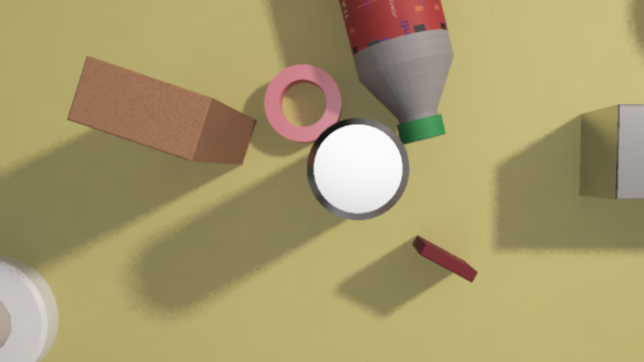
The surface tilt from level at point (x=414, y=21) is 15 degrees.
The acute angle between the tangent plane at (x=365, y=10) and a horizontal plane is 36 degrees.
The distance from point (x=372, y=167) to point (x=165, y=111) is 11 centimeters.
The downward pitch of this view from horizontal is 87 degrees.
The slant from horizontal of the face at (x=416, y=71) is 32 degrees.
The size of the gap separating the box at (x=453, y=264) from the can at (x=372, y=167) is 4 centimeters.
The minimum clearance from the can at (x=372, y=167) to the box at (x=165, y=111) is 5 centimeters.
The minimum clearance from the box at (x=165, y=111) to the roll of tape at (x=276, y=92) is 1 centimeter.
